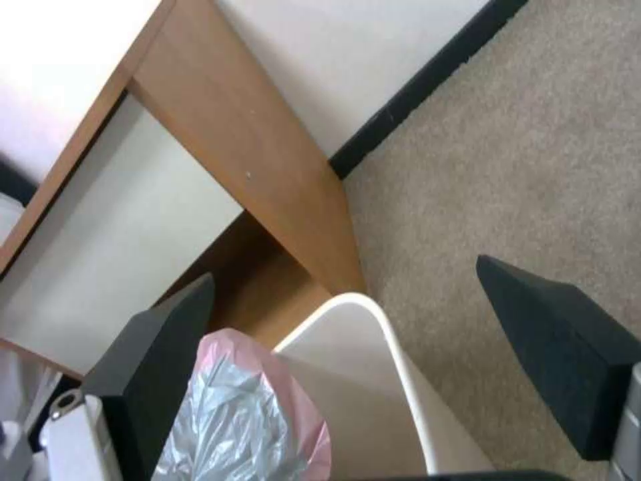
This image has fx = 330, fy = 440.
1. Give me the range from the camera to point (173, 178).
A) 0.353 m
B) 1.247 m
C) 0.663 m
A) 0.353 m
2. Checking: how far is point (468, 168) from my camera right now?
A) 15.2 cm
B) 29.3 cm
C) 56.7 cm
C) 56.7 cm
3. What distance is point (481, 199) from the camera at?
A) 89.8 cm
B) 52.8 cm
B) 52.8 cm
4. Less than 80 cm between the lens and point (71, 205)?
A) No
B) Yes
B) Yes
